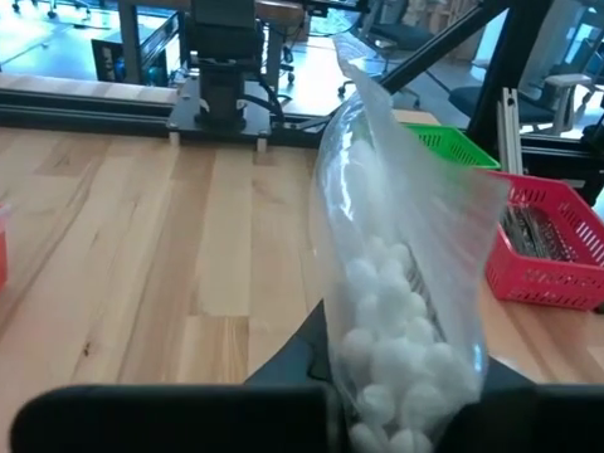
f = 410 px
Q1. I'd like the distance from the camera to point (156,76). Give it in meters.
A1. 2.359 meters.

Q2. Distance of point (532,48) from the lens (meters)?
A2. 0.495 meters.

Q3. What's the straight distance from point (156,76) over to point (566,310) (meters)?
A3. 2.453 meters.

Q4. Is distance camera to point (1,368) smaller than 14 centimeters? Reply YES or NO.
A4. NO.

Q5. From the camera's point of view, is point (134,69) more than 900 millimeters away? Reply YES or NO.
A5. YES.

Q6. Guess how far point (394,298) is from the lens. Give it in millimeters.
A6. 76 millimeters.

